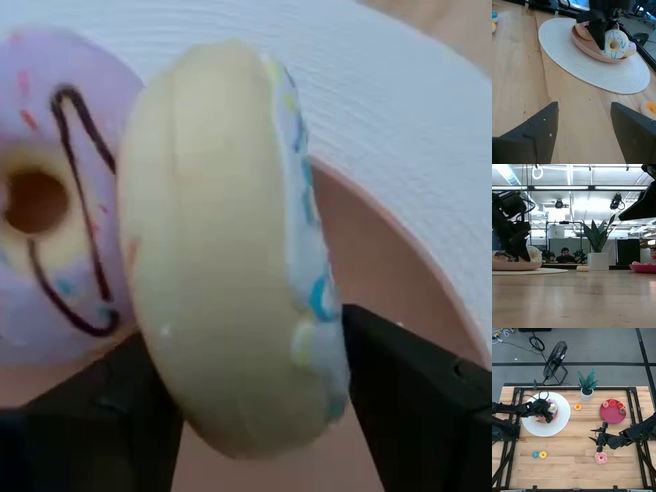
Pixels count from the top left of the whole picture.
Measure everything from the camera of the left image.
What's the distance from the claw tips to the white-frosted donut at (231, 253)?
Estimated at 4.7 centimeters.
